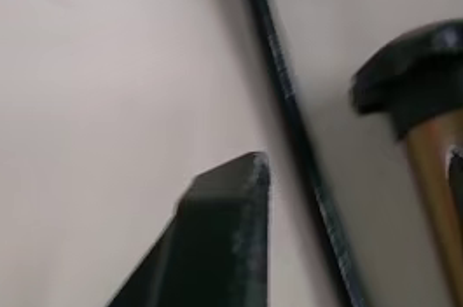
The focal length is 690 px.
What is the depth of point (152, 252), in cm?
7.3
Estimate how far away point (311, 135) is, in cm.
17.2
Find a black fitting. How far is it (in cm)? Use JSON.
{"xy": [456, 63], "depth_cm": 15.2}
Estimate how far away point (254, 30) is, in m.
0.18
